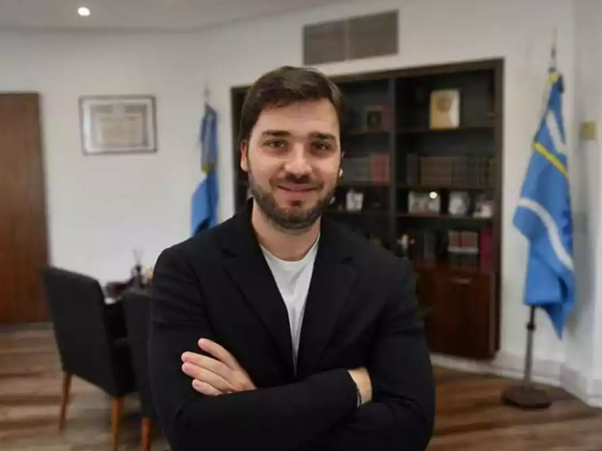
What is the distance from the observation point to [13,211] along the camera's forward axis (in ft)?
18.8

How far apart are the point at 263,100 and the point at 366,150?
156 inches

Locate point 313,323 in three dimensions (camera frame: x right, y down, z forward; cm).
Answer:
(3, 20, 126)

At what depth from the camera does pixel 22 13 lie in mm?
5055

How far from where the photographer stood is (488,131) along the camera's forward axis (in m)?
4.50

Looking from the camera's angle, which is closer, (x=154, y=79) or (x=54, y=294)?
(x=54, y=294)

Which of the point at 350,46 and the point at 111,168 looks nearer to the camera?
the point at 350,46

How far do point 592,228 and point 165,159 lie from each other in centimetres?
383

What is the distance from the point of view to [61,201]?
5861mm

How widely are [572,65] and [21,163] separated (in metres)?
4.62

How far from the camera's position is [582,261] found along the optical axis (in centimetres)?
393

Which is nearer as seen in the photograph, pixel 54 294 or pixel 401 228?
pixel 54 294

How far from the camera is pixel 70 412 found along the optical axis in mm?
3821

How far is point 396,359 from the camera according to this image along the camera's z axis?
1.31 metres

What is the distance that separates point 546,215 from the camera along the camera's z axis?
376cm

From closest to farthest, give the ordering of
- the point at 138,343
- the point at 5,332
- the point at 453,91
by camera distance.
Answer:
the point at 138,343, the point at 453,91, the point at 5,332

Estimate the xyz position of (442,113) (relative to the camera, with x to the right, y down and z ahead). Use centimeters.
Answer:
(103, -81, 455)

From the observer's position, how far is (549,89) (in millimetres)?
3797

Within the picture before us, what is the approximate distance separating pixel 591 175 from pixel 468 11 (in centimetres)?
140

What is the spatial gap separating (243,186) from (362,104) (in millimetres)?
1363

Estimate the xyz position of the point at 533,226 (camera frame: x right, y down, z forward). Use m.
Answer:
(1.39, 0.00, 3.77)

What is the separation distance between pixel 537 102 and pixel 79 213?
13.5ft

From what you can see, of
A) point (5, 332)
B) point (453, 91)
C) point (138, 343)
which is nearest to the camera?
point (138, 343)
